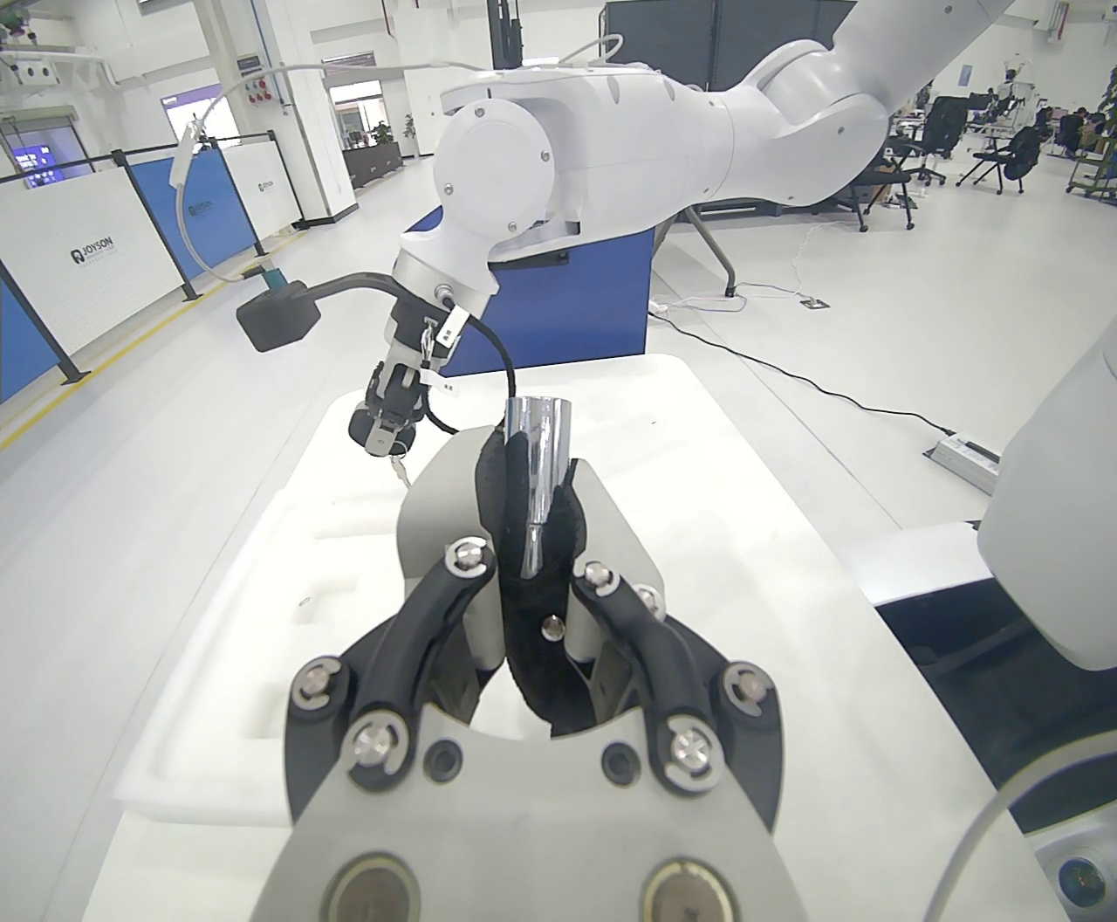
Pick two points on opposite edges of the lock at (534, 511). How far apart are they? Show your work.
Actual size ≈ 5.2 cm
Endpoints: (532, 576), (539, 397)
Size in the image = √((539 - 532)² + (576 - 397)²) = 179 px
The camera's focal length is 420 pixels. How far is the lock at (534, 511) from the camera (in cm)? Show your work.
Depth = focal length · actual size / size in the image = 420 · 5.2 / 179 = 12.2 cm
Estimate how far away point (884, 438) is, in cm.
141.6
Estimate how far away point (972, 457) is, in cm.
120.1
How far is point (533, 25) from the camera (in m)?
4.701
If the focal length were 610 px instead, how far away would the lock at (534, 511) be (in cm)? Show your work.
Depth = focal length · actual size / size in the image = 610 · 5.2 / 179 = 17.7 cm
